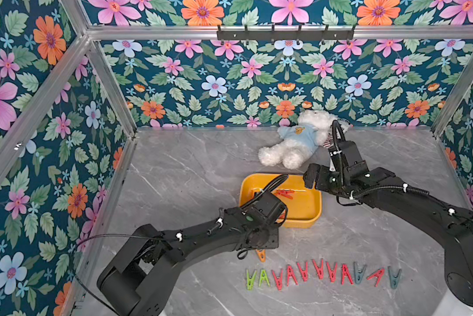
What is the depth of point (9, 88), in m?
0.707
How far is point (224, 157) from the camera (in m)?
1.147
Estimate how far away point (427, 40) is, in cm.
99.1
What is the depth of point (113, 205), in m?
1.040
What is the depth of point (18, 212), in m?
0.735
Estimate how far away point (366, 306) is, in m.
0.830
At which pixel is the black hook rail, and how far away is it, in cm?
(247, 35), 93.6 cm
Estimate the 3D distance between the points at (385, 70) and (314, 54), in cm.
25.5
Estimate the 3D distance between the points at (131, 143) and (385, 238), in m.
0.956
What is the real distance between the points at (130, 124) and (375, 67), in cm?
91.1
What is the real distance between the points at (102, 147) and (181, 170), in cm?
27.6
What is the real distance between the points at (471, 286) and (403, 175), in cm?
64.6
